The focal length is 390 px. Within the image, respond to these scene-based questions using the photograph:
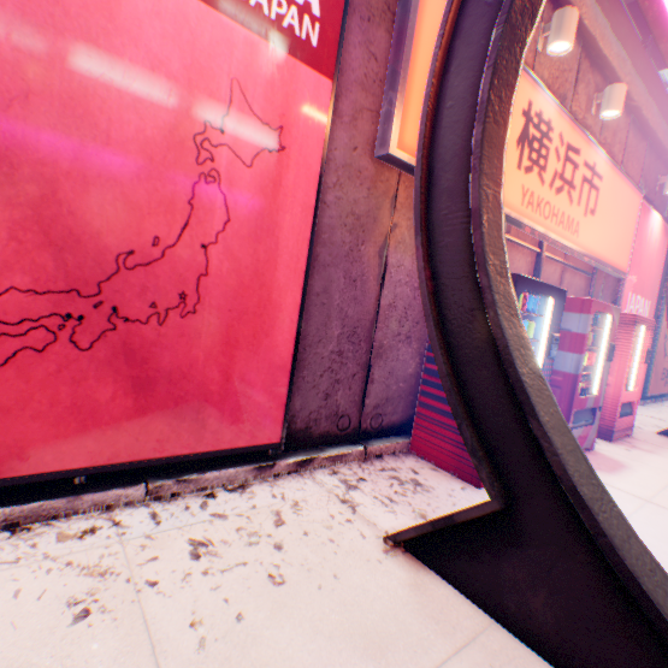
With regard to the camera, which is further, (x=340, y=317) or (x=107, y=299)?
(x=340, y=317)

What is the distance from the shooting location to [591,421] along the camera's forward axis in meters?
5.20

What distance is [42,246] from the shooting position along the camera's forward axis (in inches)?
85.0

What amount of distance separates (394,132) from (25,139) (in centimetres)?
255

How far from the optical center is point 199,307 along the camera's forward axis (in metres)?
2.70

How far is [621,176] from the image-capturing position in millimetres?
6450

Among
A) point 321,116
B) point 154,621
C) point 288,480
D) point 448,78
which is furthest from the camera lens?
point 288,480

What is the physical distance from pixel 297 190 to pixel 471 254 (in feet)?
4.80

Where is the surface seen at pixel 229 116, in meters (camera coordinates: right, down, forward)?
(-0.70, -1.47, 2.60)

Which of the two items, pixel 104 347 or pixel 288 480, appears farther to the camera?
pixel 288 480

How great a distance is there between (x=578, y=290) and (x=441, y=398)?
4.56m

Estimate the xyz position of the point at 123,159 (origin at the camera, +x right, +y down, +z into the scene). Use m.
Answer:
(-1.23, -1.03, 2.30)

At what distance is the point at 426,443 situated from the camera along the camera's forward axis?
13.4 ft

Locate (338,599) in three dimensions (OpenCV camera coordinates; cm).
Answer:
(3, 139, 205)

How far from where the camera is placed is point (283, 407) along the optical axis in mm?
3242

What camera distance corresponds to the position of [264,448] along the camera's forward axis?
3.20 metres

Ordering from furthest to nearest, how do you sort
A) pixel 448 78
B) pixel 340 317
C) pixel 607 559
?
pixel 340 317
pixel 448 78
pixel 607 559

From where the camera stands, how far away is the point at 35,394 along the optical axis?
2254 mm

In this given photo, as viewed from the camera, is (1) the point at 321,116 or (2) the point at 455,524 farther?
(1) the point at 321,116

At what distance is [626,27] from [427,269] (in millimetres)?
7690

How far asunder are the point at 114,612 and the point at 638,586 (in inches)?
88.3

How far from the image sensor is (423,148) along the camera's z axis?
2550mm

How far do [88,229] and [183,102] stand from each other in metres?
0.98
